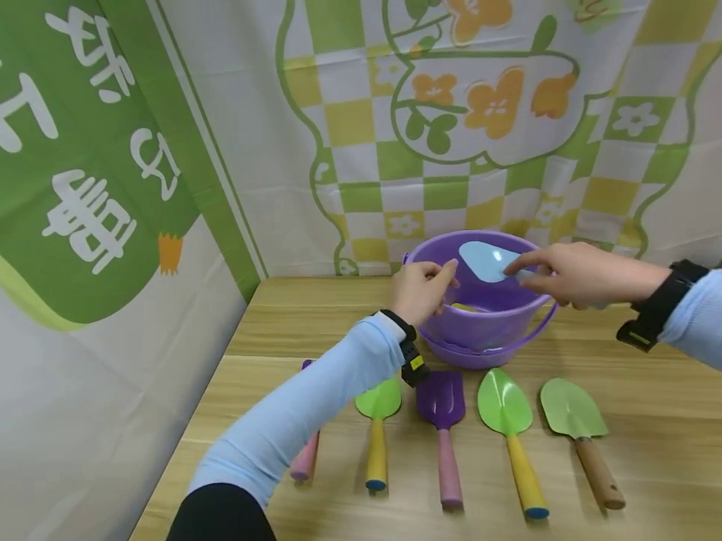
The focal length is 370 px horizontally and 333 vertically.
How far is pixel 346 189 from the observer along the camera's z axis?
0.65 m

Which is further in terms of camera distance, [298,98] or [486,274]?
[298,98]

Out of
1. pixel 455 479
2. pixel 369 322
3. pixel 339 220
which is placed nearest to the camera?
pixel 369 322

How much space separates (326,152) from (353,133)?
0.184ft

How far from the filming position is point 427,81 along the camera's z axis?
521 millimetres

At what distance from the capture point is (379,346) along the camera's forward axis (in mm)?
382

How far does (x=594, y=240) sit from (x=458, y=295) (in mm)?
286

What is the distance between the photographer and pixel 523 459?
469 mm

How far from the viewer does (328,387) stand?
0.38m

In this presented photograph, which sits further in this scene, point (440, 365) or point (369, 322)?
point (440, 365)

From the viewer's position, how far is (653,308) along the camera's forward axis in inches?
12.15

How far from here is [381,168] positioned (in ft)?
2.02

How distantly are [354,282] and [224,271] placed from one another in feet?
0.90

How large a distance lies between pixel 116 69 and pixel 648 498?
34.24 inches

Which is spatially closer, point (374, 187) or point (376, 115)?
point (376, 115)

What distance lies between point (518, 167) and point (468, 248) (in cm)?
22.4

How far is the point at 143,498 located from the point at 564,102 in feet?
2.84

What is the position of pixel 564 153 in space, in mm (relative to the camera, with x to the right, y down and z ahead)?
(319, -204, 592)

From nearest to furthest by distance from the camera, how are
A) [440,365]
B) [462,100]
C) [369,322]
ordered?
[369,322] → [462,100] → [440,365]

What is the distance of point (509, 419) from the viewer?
526 millimetres

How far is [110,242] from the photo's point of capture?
465mm

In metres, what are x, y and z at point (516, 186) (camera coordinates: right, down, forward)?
(0.268, -0.163, 0.649)

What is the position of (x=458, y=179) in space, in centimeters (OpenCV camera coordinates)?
(15.9, -16.7, 61.3)
